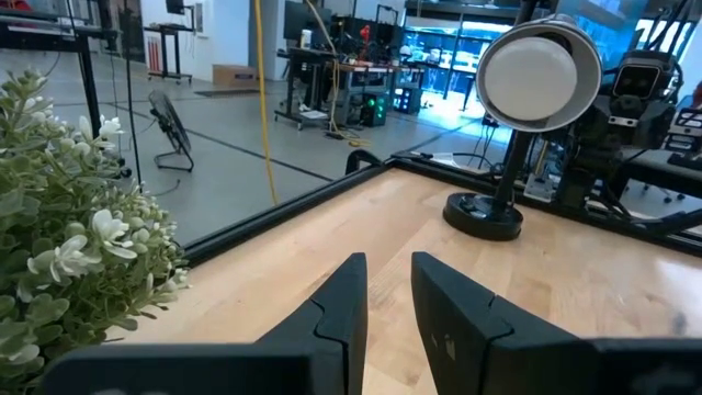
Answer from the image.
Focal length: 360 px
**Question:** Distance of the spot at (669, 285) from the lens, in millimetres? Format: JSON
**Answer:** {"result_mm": 485}

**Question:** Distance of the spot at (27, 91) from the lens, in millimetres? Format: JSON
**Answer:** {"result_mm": 135}

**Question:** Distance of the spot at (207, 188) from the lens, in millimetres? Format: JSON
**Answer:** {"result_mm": 2546}

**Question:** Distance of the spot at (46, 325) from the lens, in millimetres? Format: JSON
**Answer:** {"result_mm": 126}

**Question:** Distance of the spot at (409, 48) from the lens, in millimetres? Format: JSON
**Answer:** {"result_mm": 5017}

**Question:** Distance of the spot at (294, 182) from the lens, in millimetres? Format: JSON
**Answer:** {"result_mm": 2924}

